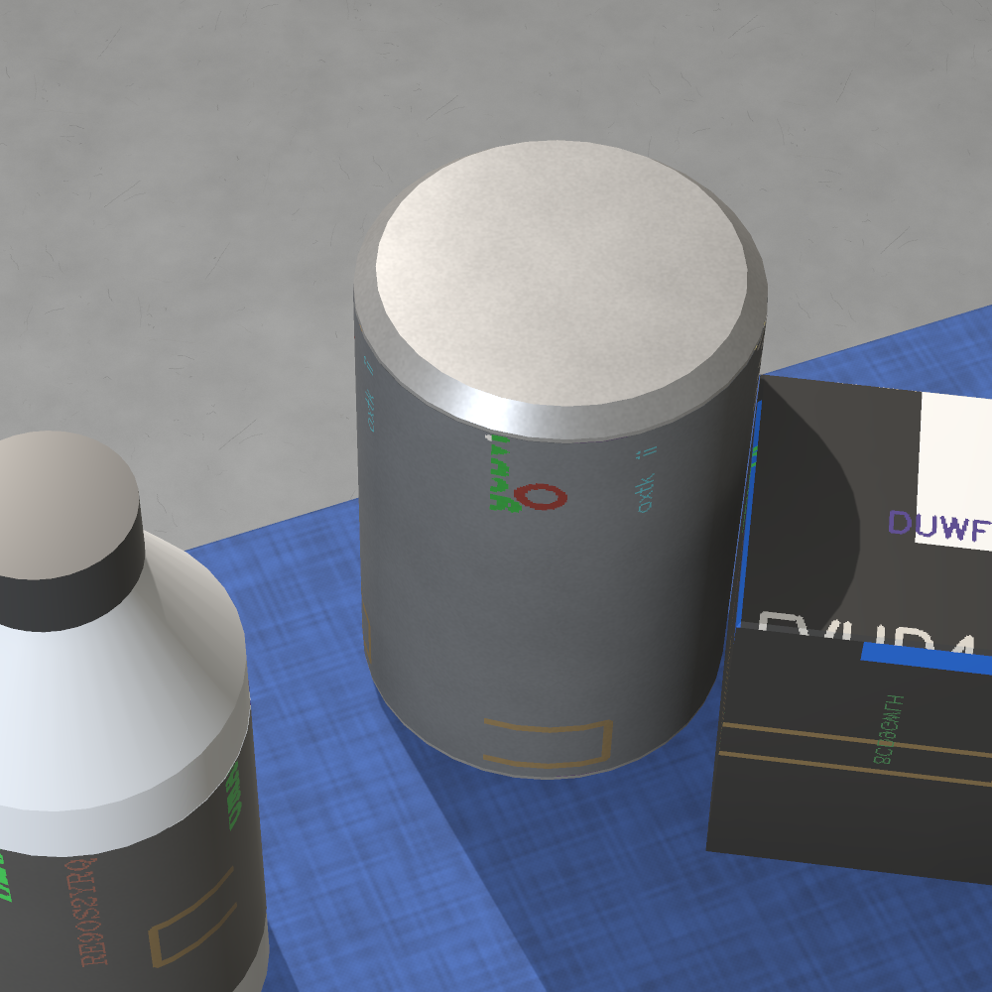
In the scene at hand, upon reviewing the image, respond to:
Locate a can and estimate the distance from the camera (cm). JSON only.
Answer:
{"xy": [553, 451], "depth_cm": 49.4}

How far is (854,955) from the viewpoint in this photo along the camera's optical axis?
549 mm

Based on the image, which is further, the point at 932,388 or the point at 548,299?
the point at 932,388

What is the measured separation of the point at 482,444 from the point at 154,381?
4.401 feet

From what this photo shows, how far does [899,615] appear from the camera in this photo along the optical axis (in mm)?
509

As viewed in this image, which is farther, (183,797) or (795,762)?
(795,762)

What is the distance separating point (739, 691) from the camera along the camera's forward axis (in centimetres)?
52.2

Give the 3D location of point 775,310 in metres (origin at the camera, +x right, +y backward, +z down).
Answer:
(0.181, -1.869, -0.120)

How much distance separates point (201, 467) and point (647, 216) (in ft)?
4.170

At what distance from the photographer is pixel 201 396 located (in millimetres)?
1812

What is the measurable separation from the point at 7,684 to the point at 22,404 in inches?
54.10

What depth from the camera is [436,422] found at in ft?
1.635

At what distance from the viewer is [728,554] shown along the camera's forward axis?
55.0cm

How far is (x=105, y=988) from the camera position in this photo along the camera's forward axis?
1.638ft

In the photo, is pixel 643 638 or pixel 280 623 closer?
pixel 643 638

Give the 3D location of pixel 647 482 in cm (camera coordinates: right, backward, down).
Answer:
(2.6, -50.5, -0.2)

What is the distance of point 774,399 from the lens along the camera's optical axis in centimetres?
54.2

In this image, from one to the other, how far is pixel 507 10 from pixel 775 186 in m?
0.252
